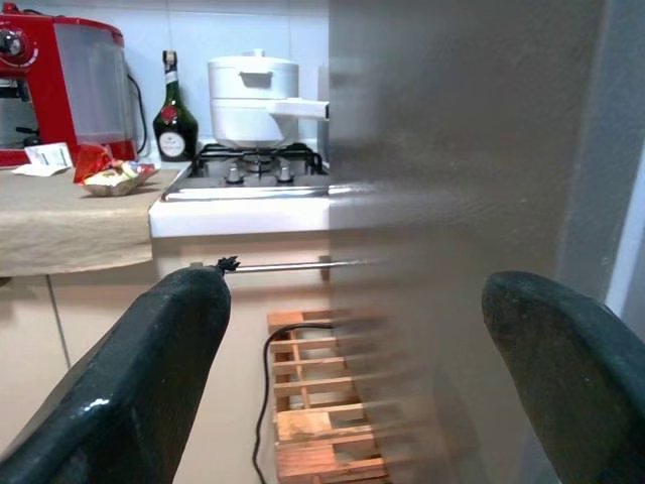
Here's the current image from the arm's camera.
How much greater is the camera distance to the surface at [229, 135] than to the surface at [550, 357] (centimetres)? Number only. 75.6
